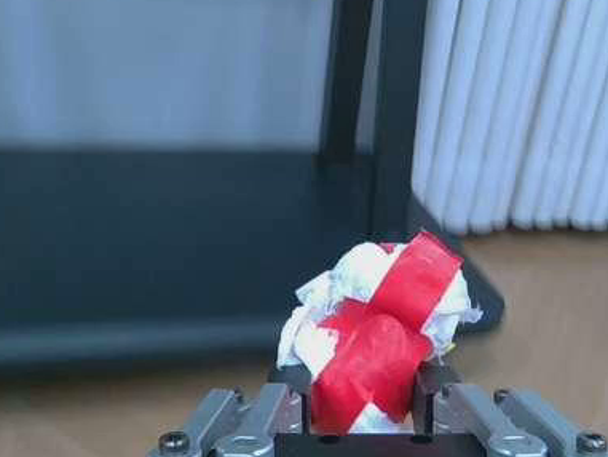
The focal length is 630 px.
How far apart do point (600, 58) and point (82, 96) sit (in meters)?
0.669

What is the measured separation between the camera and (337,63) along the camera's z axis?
757 mm

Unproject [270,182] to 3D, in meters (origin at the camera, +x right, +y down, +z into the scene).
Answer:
(-0.039, -0.054, 0.751)

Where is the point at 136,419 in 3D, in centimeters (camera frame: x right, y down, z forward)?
(-14.0, 16.0, 52.7)

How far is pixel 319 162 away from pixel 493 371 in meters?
0.346

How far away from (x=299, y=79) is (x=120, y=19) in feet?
0.793

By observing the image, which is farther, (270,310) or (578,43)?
(578,43)

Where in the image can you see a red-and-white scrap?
(372, 325)

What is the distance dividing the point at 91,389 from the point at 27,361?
0.095m

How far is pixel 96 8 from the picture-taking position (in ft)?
2.565

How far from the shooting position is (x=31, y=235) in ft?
1.942

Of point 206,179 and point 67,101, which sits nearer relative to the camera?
point 206,179

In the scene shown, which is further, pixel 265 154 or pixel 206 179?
pixel 265 154

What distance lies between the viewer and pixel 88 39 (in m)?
0.795

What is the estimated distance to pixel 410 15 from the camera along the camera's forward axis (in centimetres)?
55.1

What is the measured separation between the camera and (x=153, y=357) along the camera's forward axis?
494mm

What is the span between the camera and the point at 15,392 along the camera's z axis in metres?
0.542

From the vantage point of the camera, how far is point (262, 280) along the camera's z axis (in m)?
0.569
